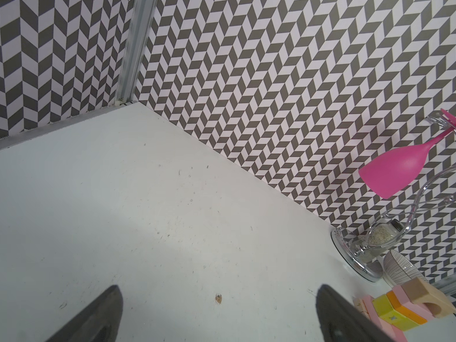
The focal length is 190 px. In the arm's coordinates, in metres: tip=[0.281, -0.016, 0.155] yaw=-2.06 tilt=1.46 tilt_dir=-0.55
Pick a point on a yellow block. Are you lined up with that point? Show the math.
Yellow block: pixel (389, 314)
Spot straight below the gripper: below the image
Offset right in the image ≈ 0.405 m
Offset up in the image ≈ 0.117 m
Image right, in the arm's axes = (cos(yaw), sin(yaw)) = (cos(-2.06), sin(-2.06)) = (-0.470, -0.883)
Image up, in the arm's axes = (-sin(yaw), cos(yaw)) = (0.883, -0.470)
Move = offset right × image right + offset up × image up = 0.405 × (-0.470, -0.883) + 0.117 × (0.883, -0.470) = (-0.087, -0.413) m
Target = tip + move = (0.281, -0.016) + (-0.087, -0.413) = (0.194, -0.429) m
Distance to move = √((-0.087)² + (-0.413)²) = 0.422 m
Lined up (within 0.02 m)? 0.422 ≥ 0.02, so no
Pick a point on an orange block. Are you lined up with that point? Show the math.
Orange block: pixel (390, 295)
Spot straight below the gripper: below the image
Offset right in the image ≈ 0.402 m
Offset up in the image ≈ 0.138 m
Image right, in the arm's axes = (cos(yaw), sin(yaw)) = (cos(-2.06), sin(-2.06)) = (-0.470, -0.883)
Image up, in the arm's axes = (-sin(yaw), cos(yaw)) = (0.883, -0.470)
Move = offset right × image right + offset up × image up = 0.402 × (-0.470, -0.883) + 0.138 × (0.883, -0.470) = (-0.067, -0.420) m
Target = tip + move = (0.281, -0.016) + (-0.067, -0.420) = (0.214, -0.436) m
Distance to move = √((-0.067)² + (-0.420)²) = 0.425 m
Lined up (within 0.02 m)? 0.425 ≥ 0.02, so no
